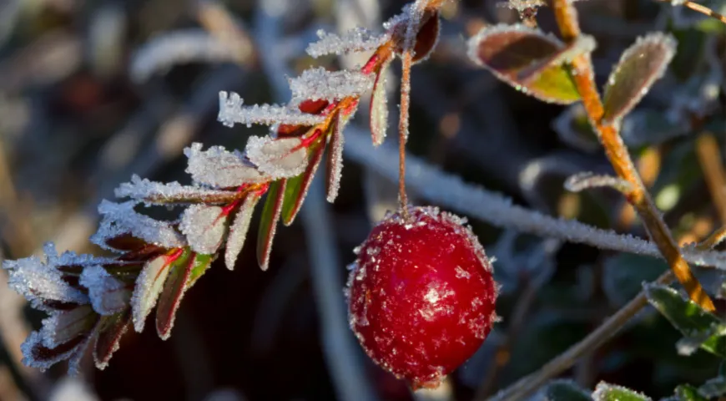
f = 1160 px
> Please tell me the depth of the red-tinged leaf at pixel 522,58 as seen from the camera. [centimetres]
8 cm
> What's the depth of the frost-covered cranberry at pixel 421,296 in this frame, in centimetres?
9 cm
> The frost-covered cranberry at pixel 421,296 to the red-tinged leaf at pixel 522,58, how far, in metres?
0.02 m
